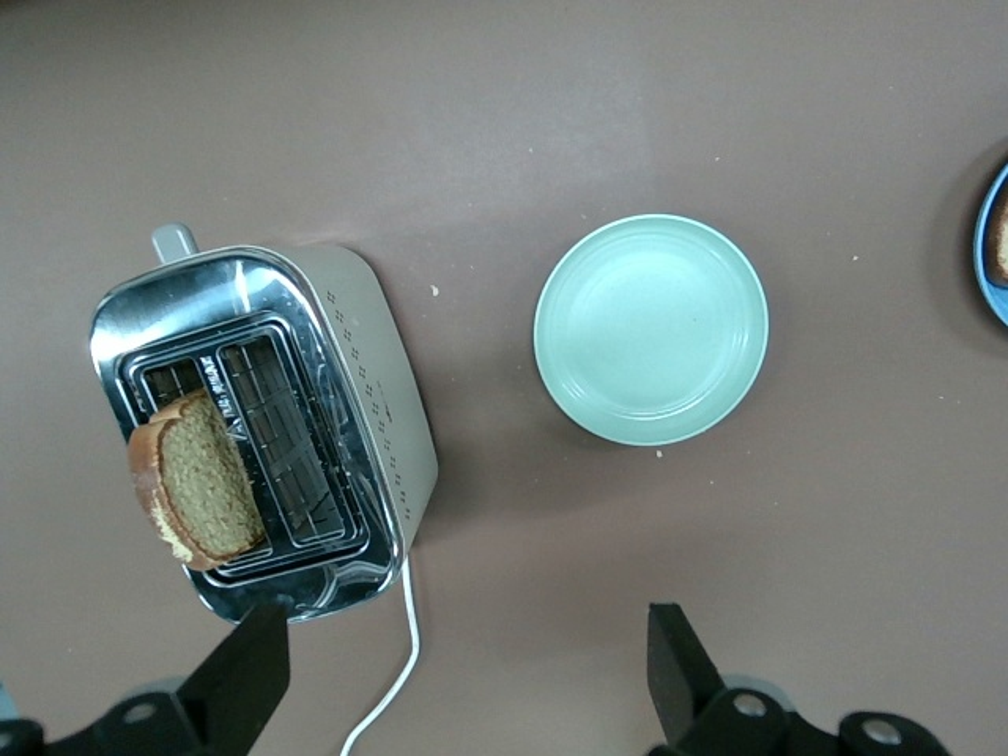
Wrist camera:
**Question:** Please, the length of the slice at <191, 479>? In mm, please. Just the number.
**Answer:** 101

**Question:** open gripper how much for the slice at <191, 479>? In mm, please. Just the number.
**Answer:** 67

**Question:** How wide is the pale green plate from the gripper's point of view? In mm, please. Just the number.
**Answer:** 198

